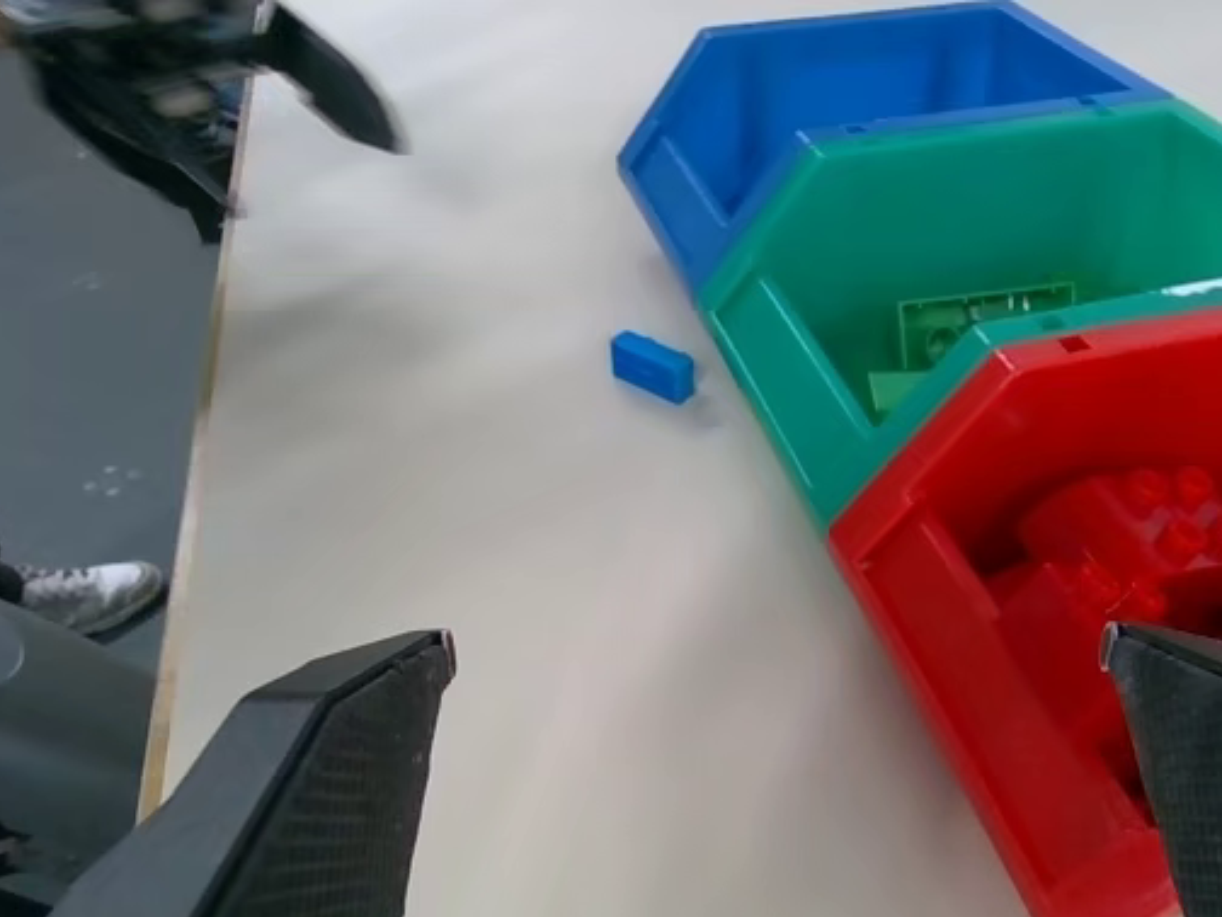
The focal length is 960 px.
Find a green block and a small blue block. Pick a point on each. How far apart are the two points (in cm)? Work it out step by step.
Green block: pixel (1099, 207), depth ≈ 34.0 cm
Small blue block: pixel (651, 365), depth ≈ 33.2 cm
Gap in the image plane ≈ 16.9 cm
Depth gap = 34.0 - 33.2 = 0.8 cm
Total distance = √(gap in the image plane² + depth gap²) = √(16.9² + 0.8²) = 16.9 cm
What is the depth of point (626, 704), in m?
0.249
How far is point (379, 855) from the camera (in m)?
0.080
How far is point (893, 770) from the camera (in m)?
0.234
